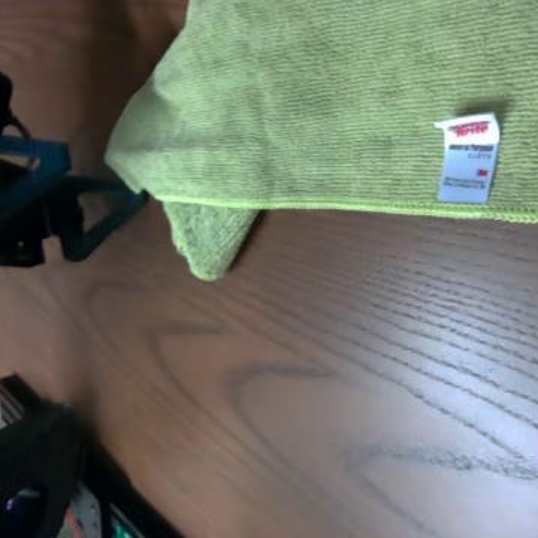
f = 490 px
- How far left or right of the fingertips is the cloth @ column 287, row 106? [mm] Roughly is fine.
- It comes to 11 mm left.
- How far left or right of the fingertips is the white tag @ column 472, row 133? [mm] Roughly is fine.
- It comes to 61 mm right.
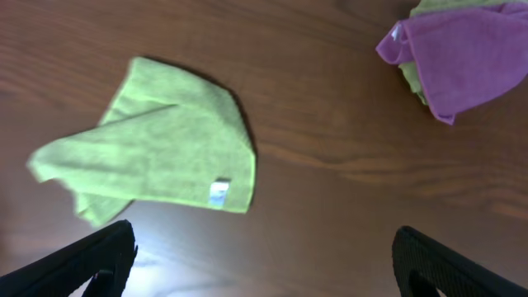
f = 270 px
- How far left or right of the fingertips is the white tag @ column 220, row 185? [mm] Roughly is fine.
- It comes to 60 mm left.
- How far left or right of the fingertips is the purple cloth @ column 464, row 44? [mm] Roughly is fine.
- It comes to 260 mm right.
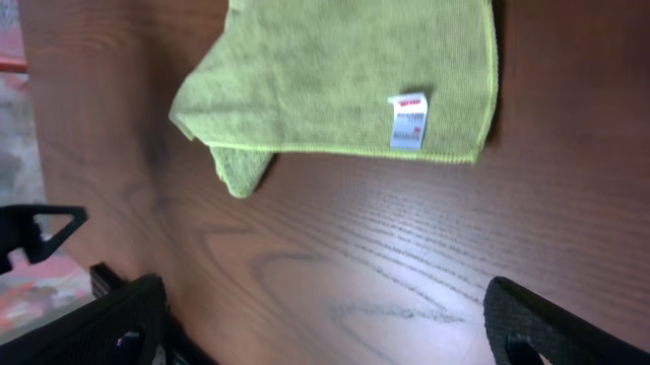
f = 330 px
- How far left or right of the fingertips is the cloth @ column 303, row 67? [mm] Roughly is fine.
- It comes to 15 mm left.
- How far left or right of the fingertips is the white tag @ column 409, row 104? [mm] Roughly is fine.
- It comes to 52 mm right.
